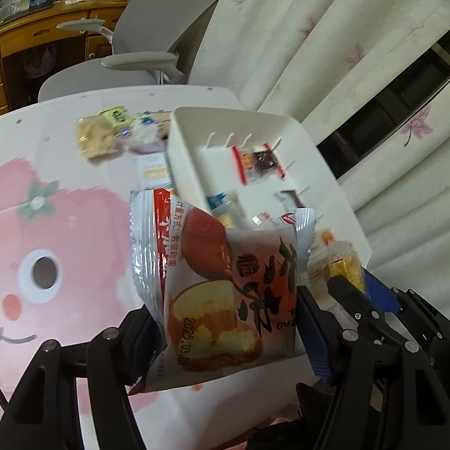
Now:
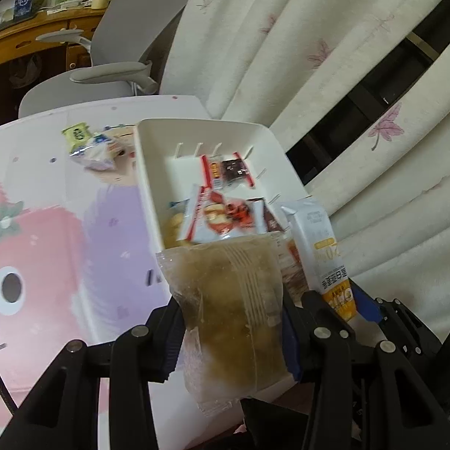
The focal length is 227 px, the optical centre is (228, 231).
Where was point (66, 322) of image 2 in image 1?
[111, 309]
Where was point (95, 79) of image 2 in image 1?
[128, 66]
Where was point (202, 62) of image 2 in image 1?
[235, 56]
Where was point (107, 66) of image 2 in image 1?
[139, 54]
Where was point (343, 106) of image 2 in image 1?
[369, 106]
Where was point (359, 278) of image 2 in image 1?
[389, 265]
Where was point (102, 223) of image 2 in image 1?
hidden
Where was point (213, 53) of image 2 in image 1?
[246, 48]
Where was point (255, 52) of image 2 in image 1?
[293, 50]
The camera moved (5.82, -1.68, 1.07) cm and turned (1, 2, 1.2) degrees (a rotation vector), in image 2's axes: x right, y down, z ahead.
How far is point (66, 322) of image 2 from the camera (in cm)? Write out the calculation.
Match in image 1: (111, 309)
Lens distortion: too large to triangulate
Depth by eye ≈ 21.3 cm
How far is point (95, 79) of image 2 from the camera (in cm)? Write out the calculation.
Match in image 1: (128, 66)
Lens distortion: too large to triangulate
Depth by eye ≈ 39.9 cm
